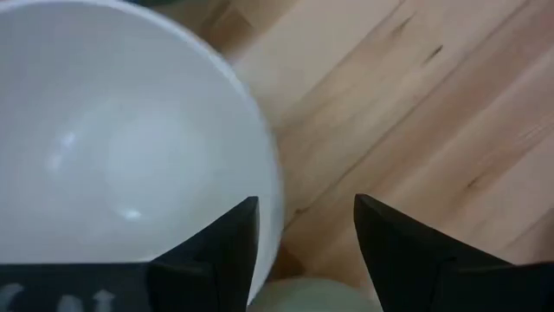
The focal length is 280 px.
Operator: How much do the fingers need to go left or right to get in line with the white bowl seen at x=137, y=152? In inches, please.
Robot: 3.9in to the left
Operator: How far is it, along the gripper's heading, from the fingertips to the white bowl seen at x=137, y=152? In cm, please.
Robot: 6.7cm
